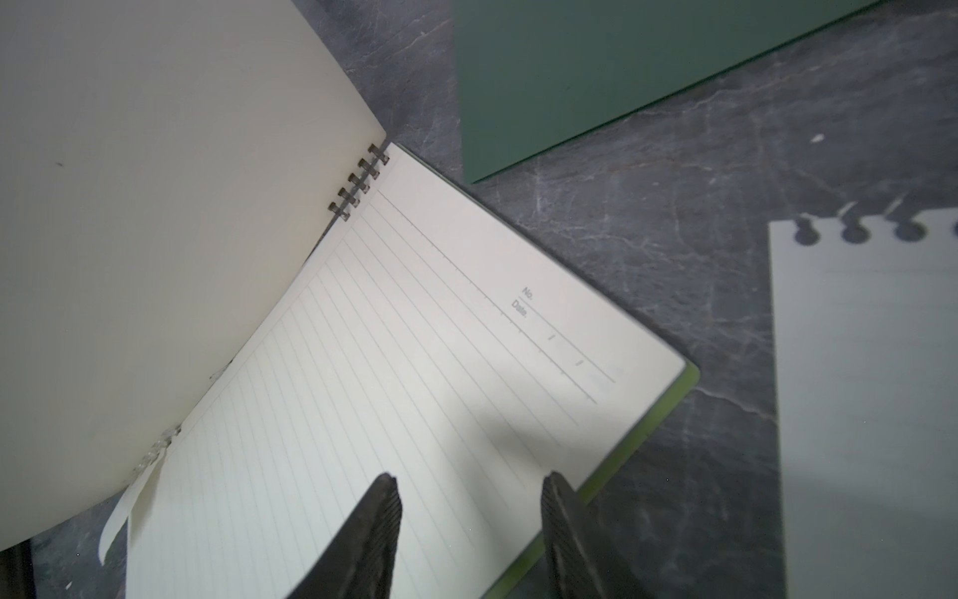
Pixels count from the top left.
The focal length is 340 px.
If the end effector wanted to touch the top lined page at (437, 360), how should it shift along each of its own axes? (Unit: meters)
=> I'd say 0.014 m to the left, 0.005 m up and 0.050 m forward.
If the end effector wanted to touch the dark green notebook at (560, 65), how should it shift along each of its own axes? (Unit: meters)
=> I'd say 0.042 m to the right, 0.109 m up and 0.126 m forward.
